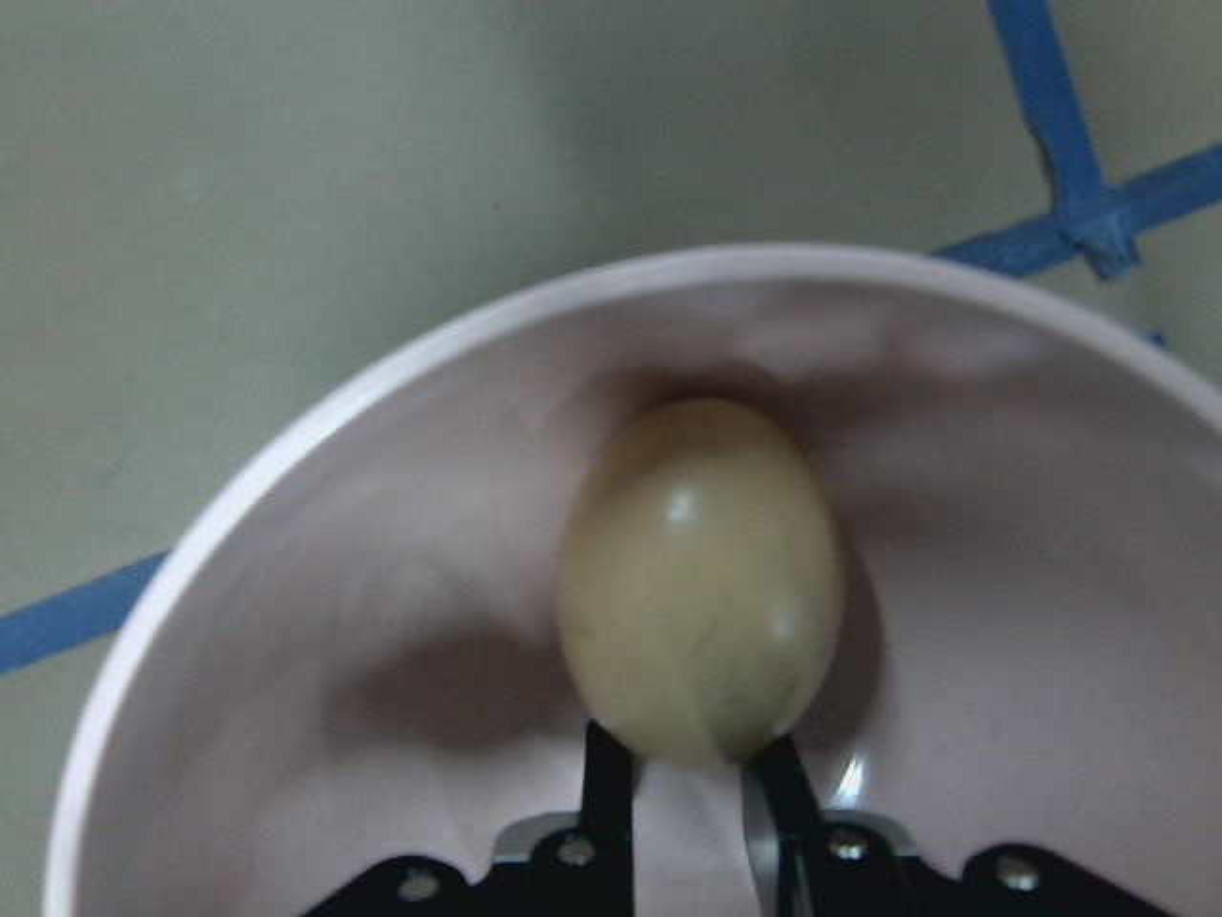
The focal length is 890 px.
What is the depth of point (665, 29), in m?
0.151
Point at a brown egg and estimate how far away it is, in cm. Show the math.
Location: (697, 575)
Opposite edges: (690, 762), (712, 400)
Apparent size = √((712 − 690)² + (762 − 400)²) = 363 px
True size ≈ 6.0 cm
Depth = focal length × true size ÷ apparent size = 890 × 6.0 ÷ 363 = 14.7 cm
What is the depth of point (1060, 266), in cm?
15.9
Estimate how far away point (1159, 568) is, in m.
0.144
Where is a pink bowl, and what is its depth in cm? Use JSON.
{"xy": [289, 575], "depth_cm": 15.4}
